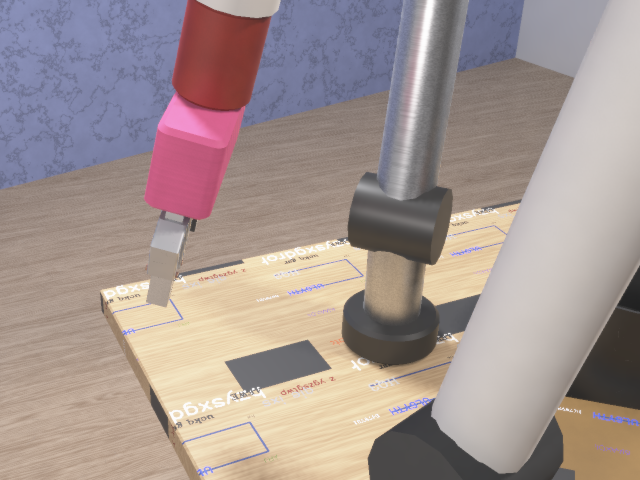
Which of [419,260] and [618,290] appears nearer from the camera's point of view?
[618,290]

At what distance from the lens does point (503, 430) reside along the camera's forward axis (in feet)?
1.518

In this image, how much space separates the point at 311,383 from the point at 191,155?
1.124 feet

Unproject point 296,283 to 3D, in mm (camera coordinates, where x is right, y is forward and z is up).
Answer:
(-26, 995, -49)

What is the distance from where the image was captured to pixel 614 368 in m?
0.796

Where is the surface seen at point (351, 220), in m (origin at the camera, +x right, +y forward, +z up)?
(0.029, 0.822, 0.018)

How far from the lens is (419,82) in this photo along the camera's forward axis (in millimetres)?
778

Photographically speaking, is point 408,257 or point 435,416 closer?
point 435,416

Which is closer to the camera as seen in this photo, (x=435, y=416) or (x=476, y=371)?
(x=476, y=371)

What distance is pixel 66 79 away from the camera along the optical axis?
2.826 meters

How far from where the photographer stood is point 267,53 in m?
3.304

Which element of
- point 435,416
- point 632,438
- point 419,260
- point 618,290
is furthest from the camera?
point 419,260

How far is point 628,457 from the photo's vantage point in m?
0.727

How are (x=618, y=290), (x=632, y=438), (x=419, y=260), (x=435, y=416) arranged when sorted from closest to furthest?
(x=618, y=290), (x=435, y=416), (x=632, y=438), (x=419, y=260)

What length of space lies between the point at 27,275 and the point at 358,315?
172.7 cm

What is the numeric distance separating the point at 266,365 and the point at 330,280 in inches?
6.79

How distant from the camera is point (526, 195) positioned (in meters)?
0.412

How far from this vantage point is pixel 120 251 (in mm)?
2530

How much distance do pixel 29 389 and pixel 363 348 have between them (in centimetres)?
133.5

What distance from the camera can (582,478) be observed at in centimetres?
70.3

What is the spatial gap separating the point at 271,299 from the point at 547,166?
0.602 meters

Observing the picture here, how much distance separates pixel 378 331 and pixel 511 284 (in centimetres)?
44.7

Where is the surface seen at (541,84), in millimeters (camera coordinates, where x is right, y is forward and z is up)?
(988, 3961, 693)
